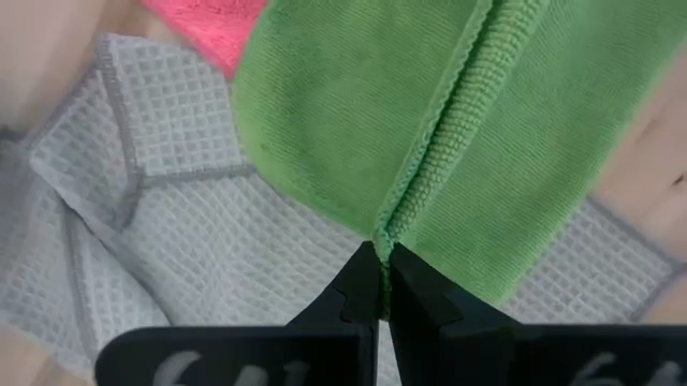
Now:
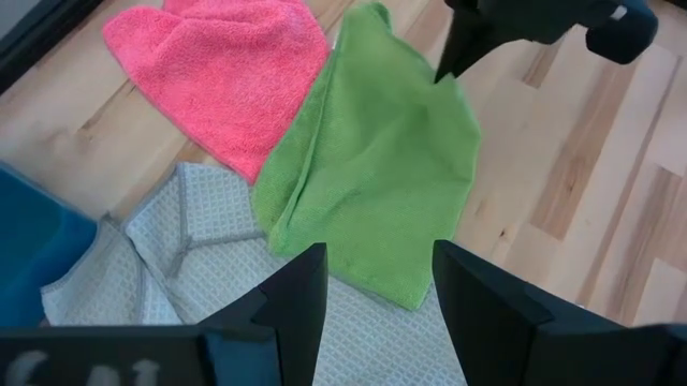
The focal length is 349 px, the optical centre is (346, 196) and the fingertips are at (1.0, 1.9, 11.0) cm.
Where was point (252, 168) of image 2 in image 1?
[231, 48]
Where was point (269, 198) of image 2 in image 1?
[260, 108]
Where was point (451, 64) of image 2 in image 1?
out of view
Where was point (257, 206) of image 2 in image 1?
[241, 121]
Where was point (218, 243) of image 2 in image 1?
[190, 181]
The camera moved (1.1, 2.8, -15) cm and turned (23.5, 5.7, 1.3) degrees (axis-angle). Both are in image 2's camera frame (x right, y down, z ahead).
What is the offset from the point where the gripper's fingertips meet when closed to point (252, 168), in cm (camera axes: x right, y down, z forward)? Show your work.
Match in image 1: (231, 48)
Lens distortion: small
With the camera's turn undone = (231, 48) rotated by (-23.5, -5.7, -1.3) degrees = (200, 200)
Parallax in x = 200 − 252 = -52 px
Pixels from centre = 200 − 346 = -146 px
Depth = (focal length × move right − pixels from centre × move ahead) / parallax = (349 × 1.1 − (-146) × (-15)) / (-52) = (383.9 − 2190) / (-52) = -1806.1 / (-52) = 34.7 cm
Right of the camera = (x − centre x) × depth / focal length = (252 − 346) × 34.7 / 349 = -9.3 cm
Down from the camera = (y − centre y) × depth / focal length = (168 − 196) × 34.7 / 349 = -2.8 cm
Offset = (right, down, depth) − fingertips = (-9.3, -2.8, 34.7) − (1.0, 1.9, 11.0) = (-10.3, -4.7, 23.7) cm
Between the fingers? no
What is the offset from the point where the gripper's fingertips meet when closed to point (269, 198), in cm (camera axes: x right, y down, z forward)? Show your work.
Match in image 1: (260, 108)
Lens distortion: small
With the camera's turn undone = (260, 108) rotated by (-23.5, -5.7, -1.3) degrees = (223, 256)
Parallax in y = 256 − 198 = 58 px
Pixels from centre = 256 − 196 = 60 px
Depth = (focal length × move down − pixels from centre × move ahead) / parallax = (349 × 2.8 − 60 × (-15)) / 58 = (977.2 − (-900)) / 58 = 1877.2 / 58 = 32.4 cm
Right of the camera = (x − centre x) × depth / focal length = (269 − 346) × 32.4 / 349 = -7.1 cm
Down from the camera = (y − centre y) × depth / focal length = (198 − 196) × 32.4 / 349 = 0.2 cm
Offset = (right, down, depth) − fingertips = (-7.1, 0.2, 32.4) − (1.0, 1.9, 11.0) = (-8.1, -1.7, 21.4) cm
Between the fingers? no
